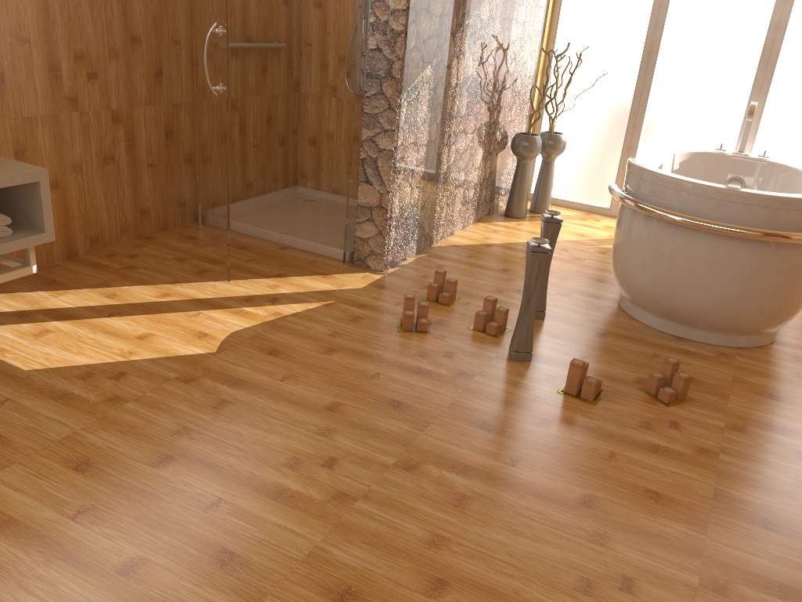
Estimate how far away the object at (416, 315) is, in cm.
285.8
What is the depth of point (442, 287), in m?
3.10
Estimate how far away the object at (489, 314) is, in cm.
290.3
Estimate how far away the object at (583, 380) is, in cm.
246.8
